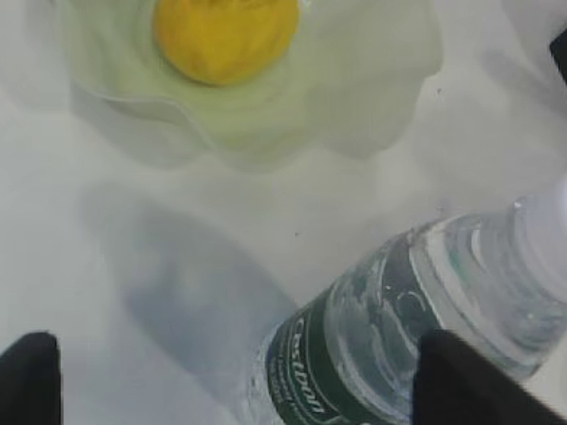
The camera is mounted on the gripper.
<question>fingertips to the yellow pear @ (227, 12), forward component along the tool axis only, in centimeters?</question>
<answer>23.9 centimeters.</answer>
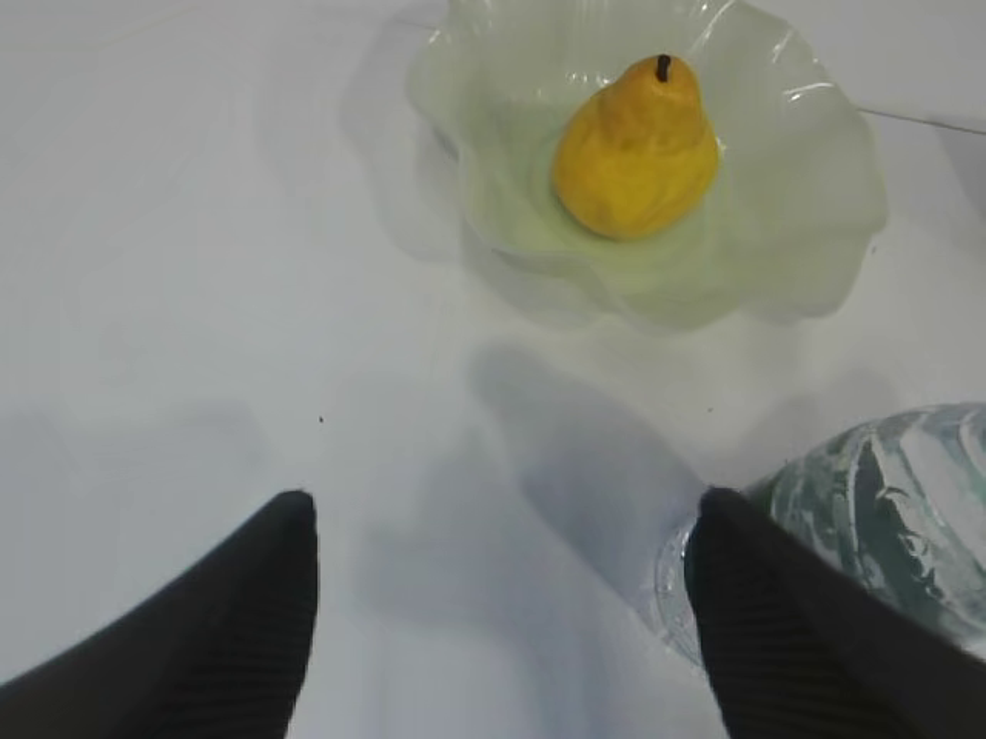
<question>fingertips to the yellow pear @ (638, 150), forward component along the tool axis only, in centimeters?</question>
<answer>22.1 centimeters.</answer>
